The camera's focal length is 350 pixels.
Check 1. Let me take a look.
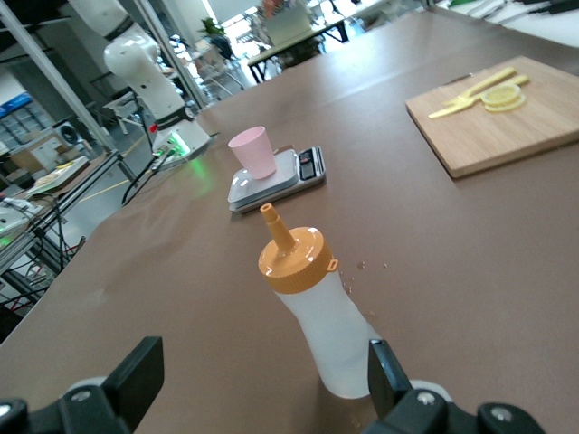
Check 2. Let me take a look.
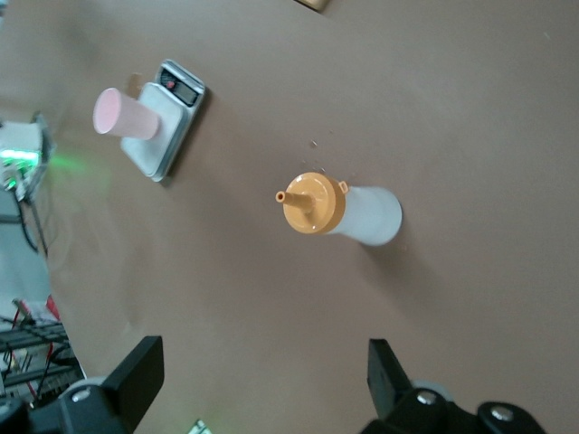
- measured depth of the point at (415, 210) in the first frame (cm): 48.7
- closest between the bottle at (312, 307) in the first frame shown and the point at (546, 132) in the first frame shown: bottle at (312, 307) in the first frame shown
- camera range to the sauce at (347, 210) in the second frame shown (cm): 30.7
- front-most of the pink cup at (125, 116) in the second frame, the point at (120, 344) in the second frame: pink cup at (125, 116) in the second frame
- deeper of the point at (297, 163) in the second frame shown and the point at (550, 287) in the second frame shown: point at (297, 163) in the second frame shown
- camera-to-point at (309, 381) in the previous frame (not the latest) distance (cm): 34.8
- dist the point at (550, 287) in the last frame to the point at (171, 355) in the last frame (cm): 58.0
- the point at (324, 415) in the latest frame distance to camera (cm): 45.0
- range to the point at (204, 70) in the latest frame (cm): 63.3
